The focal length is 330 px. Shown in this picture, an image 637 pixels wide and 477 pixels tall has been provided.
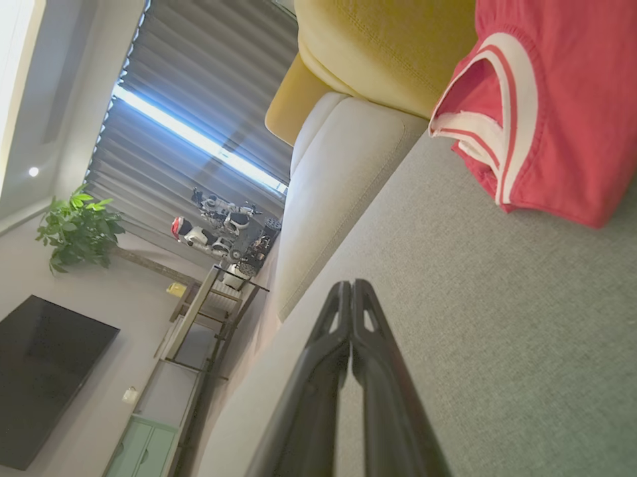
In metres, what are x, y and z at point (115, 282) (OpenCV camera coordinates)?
(-1.998, 0.441, 3.356)

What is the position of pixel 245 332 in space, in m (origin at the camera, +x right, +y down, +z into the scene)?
(-0.571, 0.743, 2.591)

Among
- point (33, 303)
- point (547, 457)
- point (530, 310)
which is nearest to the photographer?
point (547, 457)

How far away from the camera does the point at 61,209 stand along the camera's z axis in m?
3.266

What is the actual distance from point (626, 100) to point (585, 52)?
3.3 centimetres

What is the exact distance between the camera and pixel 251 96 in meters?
3.620

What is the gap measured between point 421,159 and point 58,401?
2.919 m

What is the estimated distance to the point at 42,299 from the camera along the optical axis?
109.68 inches

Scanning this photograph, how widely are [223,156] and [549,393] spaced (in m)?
4.027

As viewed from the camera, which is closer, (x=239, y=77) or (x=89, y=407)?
(x=89, y=407)

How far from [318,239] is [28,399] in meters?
2.615

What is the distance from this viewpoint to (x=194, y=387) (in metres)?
2.551

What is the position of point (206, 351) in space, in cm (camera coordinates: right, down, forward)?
(-96.2, 97.8, 284.0)

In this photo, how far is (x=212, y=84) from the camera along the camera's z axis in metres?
3.562

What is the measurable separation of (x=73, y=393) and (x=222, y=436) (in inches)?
97.84

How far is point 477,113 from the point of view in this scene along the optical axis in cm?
25.1

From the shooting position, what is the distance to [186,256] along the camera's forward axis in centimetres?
430.3

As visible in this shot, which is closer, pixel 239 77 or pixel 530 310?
pixel 530 310

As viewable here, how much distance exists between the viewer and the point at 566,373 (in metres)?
0.133

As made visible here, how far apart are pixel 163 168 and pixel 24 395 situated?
2514 mm

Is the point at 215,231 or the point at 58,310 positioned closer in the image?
the point at 58,310

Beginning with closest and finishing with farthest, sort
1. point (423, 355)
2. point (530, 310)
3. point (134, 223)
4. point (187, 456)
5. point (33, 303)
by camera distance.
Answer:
point (530, 310) < point (423, 355) < point (187, 456) < point (33, 303) < point (134, 223)

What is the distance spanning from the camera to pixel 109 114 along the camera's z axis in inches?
143.95
